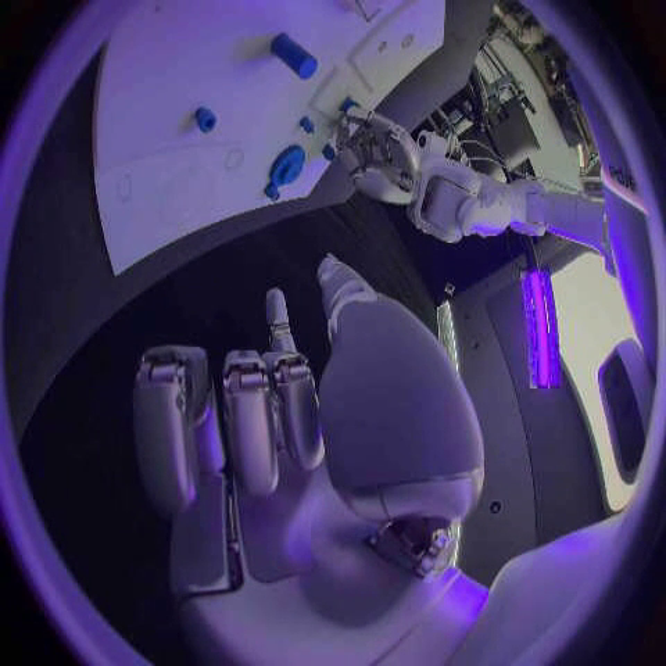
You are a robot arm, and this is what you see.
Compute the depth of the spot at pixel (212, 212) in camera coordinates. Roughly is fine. approximately 20 centimeters
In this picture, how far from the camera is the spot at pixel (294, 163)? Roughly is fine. approximately 22 centimeters
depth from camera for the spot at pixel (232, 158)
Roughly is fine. approximately 15 centimeters
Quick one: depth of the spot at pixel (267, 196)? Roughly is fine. approximately 26 centimeters
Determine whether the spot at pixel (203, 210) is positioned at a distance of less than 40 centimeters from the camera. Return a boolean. true
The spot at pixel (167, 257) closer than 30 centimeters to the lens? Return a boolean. true
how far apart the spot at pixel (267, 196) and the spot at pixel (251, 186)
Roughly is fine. approximately 4 centimeters
